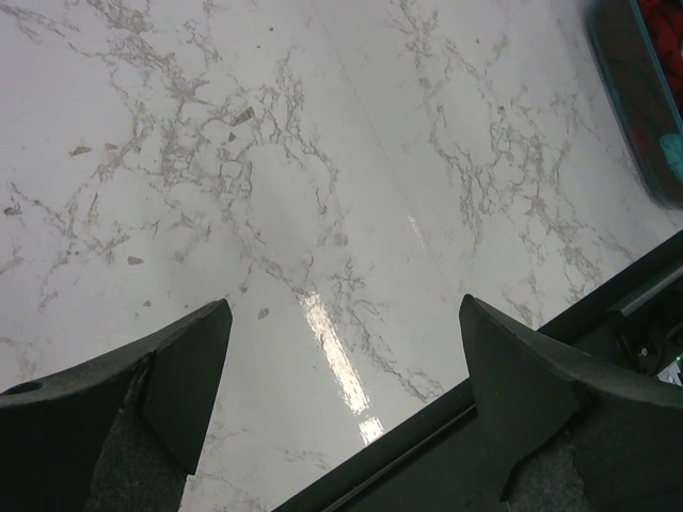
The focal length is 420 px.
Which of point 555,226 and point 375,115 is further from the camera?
point 555,226

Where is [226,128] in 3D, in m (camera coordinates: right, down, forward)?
(-0.102, -0.109, 0.351)

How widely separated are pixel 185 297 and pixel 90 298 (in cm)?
6.4

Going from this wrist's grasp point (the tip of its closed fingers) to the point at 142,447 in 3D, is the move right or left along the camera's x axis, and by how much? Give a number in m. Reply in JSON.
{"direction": "left", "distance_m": 0.042}

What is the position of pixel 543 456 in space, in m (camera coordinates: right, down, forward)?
(0.041, 0.042, 0.087)

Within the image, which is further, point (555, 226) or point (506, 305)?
point (555, 226)

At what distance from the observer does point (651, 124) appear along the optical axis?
0.482m

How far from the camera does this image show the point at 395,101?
1.355 feet

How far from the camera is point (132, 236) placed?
1.027 feet

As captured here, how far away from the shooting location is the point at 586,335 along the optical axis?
1.484ft

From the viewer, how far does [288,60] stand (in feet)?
1.247

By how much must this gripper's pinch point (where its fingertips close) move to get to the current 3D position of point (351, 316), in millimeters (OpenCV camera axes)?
(5, 32, 214)

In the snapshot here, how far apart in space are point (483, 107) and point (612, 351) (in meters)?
0.303

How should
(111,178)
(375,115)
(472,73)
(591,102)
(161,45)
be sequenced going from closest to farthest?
(111,178) → (161,45) → (375,115) → (472,73) → (591,102)

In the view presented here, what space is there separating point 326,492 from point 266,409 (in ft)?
0.276

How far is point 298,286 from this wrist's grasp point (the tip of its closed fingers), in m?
0.205

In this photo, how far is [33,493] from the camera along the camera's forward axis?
0.205 feet

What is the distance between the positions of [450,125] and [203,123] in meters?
0.244

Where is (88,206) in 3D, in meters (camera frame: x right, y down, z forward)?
(-0.191, -0.038, 0.305)

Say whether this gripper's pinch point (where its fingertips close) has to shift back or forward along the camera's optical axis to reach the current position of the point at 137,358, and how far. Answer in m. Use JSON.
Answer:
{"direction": "back", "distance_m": 0.058}

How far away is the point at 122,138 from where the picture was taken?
0.321 m

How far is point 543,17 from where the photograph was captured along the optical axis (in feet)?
1.668

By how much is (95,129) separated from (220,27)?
14.0 cm

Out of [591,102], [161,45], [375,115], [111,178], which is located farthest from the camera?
[591,102]

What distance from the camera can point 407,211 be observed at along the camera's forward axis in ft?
1.306

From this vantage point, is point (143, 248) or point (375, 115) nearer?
point (143, 248)

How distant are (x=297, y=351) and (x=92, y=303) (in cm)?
15.5
